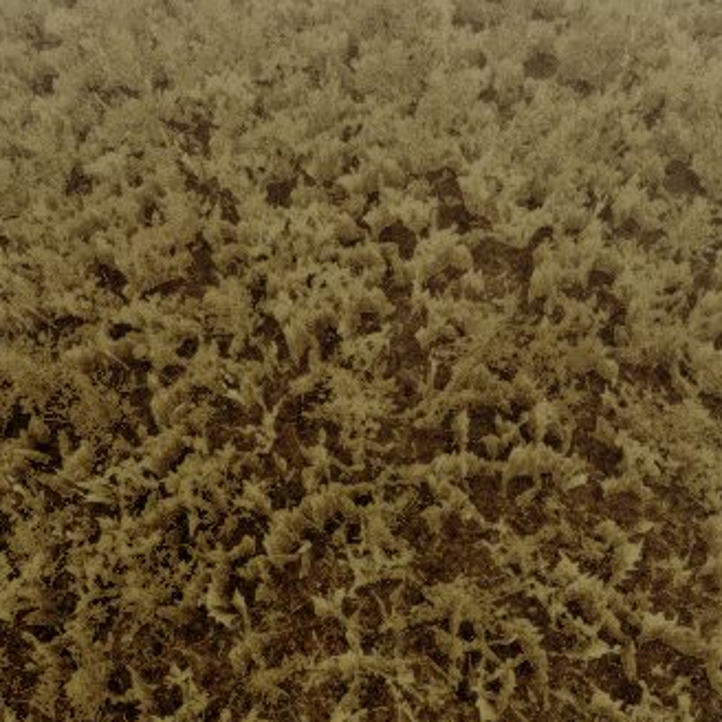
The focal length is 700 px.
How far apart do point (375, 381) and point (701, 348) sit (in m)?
2.15

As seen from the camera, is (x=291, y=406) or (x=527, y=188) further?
(x=527, y=188)

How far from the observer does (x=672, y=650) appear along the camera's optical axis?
176 inches

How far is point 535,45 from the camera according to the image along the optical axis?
6704 millimetres

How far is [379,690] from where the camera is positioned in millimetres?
4459

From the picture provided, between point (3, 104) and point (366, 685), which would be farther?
point (3, 104)

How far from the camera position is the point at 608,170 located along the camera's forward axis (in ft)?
19.0

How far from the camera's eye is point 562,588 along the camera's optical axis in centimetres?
425

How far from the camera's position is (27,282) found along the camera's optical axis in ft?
17.9

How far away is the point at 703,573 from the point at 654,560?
253mm

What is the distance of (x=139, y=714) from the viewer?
4.46 m

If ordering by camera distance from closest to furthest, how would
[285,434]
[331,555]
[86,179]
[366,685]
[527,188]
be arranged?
1. [366,685]
2. [331,555]
3. [285,434]
4. [527,188]
5. [86,179]

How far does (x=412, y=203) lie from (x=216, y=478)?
8.63 feet

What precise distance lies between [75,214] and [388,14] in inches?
142

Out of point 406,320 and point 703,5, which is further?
point 703,5

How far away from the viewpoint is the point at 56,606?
4787mm

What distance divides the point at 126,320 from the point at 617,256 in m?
3.76

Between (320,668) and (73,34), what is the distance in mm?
7124

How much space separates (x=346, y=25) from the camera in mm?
7005

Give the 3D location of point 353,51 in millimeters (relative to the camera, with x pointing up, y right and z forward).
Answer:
(3255, -102, 7154)

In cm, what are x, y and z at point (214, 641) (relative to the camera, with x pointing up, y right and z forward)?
(-178, -97, 463)

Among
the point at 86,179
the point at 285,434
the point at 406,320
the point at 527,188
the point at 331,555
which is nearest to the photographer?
the point at 331,555

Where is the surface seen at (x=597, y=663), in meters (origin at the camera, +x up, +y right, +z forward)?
(-1.71, 1.32, 4.46)
